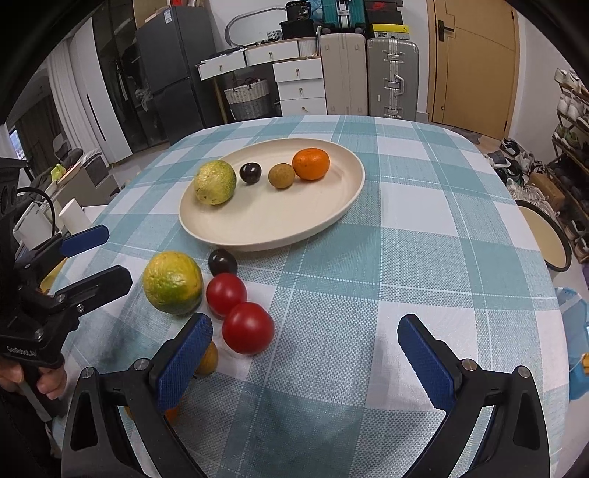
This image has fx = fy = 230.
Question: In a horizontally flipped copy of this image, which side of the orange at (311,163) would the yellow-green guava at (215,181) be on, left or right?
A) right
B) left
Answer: A) right

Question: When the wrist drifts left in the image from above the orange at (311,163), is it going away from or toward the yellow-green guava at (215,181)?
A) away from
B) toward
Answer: B) toward

